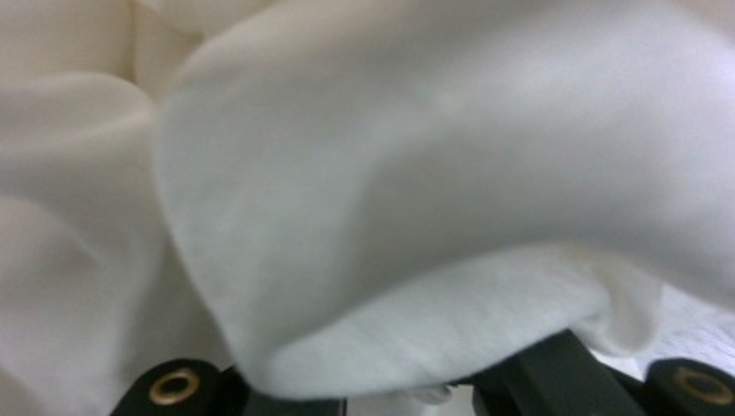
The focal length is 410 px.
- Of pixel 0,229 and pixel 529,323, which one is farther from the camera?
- Pixel 0,229.
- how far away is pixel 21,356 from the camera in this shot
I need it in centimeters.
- 9.0 centimeters.
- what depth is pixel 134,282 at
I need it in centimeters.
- 9.9 centimeters.
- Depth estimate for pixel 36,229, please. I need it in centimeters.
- 9.9 centimeters.
